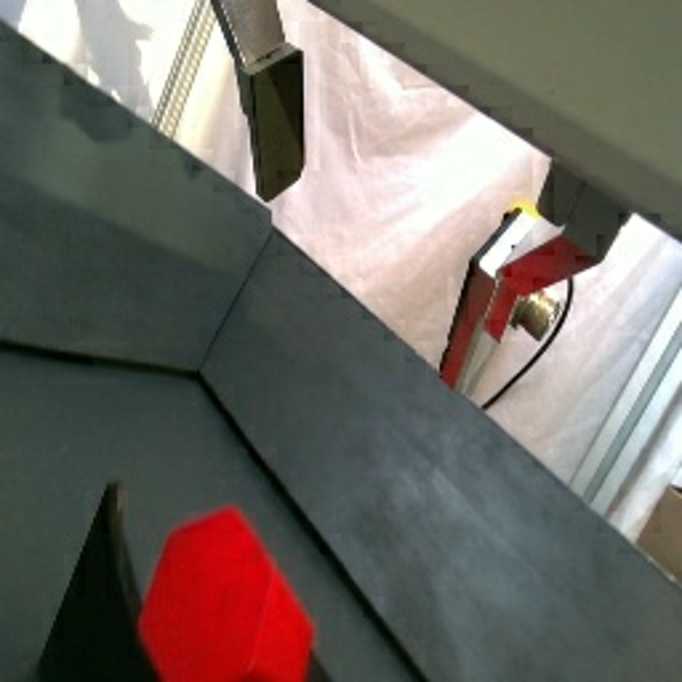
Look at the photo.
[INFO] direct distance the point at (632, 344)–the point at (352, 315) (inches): 12.6
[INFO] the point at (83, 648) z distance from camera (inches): 6.7
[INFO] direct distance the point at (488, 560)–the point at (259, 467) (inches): 8.9
